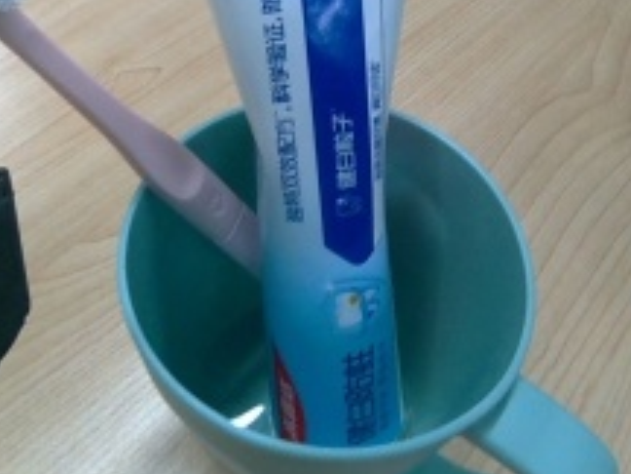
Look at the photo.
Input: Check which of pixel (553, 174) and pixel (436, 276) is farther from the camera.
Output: pixel (553, 174)
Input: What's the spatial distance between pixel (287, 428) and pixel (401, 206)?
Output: 0.066m
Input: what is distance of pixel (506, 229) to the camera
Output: 0.142m
